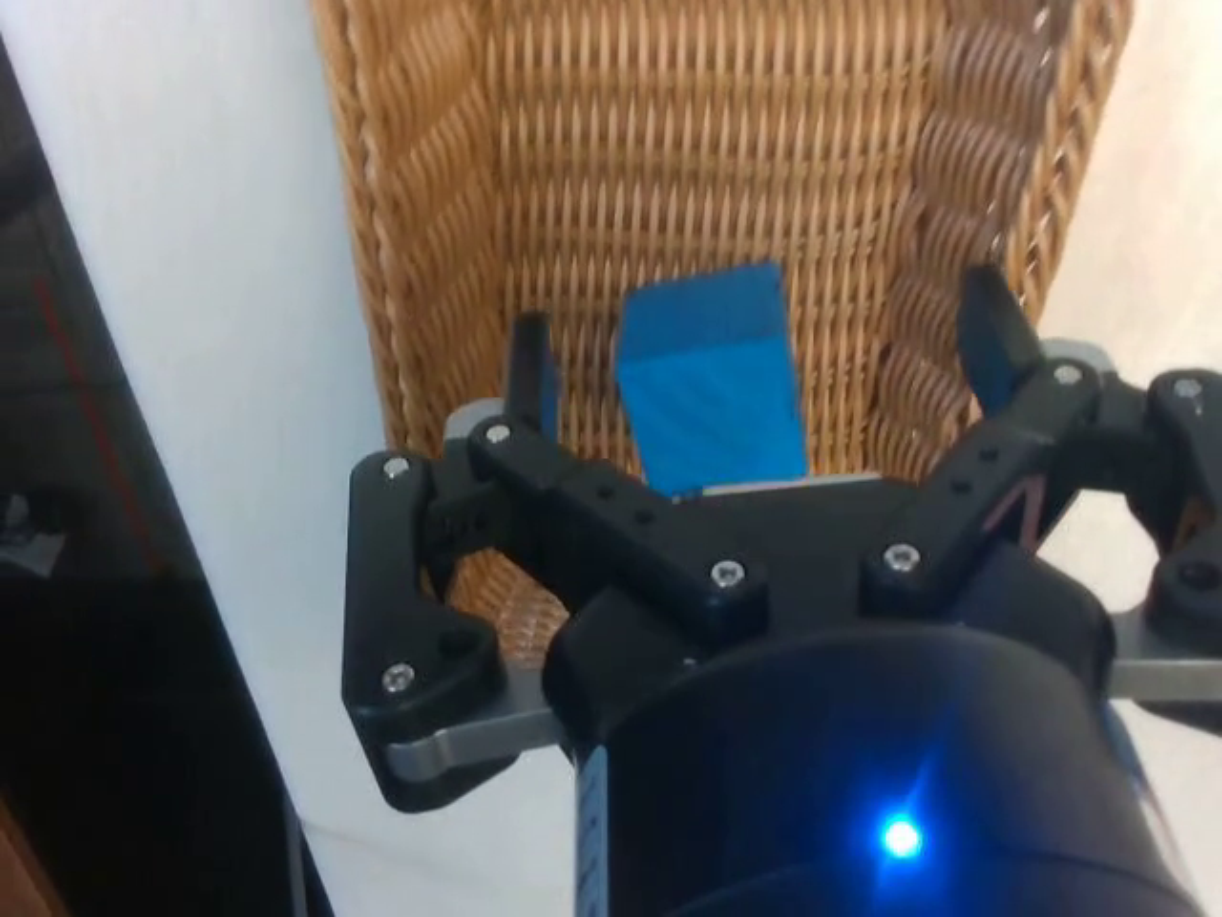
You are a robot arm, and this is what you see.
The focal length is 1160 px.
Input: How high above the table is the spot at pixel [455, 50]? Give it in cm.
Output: approx. 2.6 cm
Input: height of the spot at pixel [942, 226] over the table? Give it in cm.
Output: approx. 3.0 cm
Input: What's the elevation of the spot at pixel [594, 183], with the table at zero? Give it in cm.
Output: approx. 1.7 cm
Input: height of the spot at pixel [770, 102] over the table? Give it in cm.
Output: approx. 1.5 cm
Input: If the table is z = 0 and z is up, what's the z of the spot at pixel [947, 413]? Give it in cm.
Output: approx. 5.2 cm
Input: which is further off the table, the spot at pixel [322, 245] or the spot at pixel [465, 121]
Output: the spot at pixel [465, 121]
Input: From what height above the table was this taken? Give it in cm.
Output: approx. 35.1 cm
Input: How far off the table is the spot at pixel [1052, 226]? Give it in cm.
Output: approx. 6.0 cm
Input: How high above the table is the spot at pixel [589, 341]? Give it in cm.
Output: approx. 1.7 cm
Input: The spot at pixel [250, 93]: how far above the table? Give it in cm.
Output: approx. 0.0 cm
